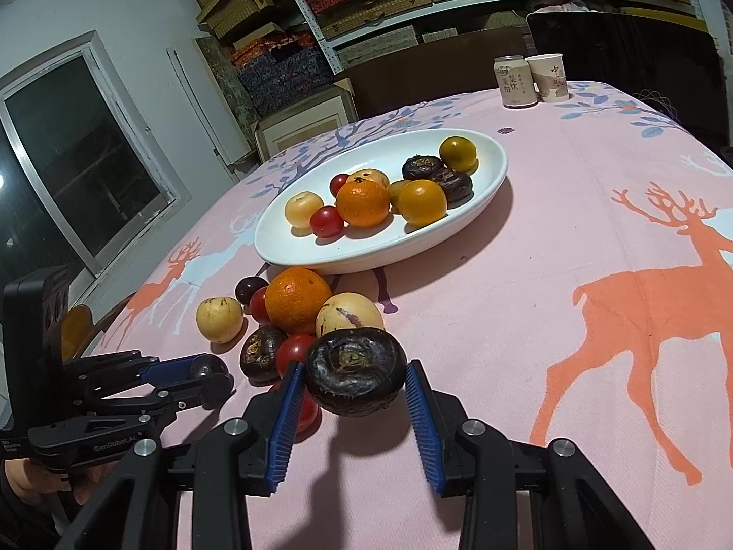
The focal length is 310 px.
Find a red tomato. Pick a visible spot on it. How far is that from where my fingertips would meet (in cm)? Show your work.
Where the fingertips would meet: pixel (359, 376), depth ≈ 12.9 cm
Red tomato: pixel (327, 221), depth ≈ 27.4 cm
Forward = object depth − fingertip depth = 27.4 − 12.9 = 14.5 cm
Right of the fingertips ≈ -2.7 cm
Down from the fingertips ≈ -9.7 cm
Straight-line distance = √(forward² + right² + down²) = √(14.5² + (-2.7)² + (-9.7)²) = 17.7 cm
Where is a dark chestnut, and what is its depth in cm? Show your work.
Position in the image: (355, 368)
Opposite edges: (307, 371), (405, 371)
Size in pixels = 405 − 307 = 98 px
Real size ≈ 3.8 cm
Distance = focal length × real size / size in pixels = 310 × 3.8 / 98 = 12.0 cm
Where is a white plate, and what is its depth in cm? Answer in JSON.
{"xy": [355, 253], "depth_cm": 19.7}
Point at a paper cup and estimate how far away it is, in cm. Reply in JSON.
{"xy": [547, 68], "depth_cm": 34.3}
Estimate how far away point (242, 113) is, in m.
1.55
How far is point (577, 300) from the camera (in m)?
0.14
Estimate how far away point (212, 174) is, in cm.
145.5
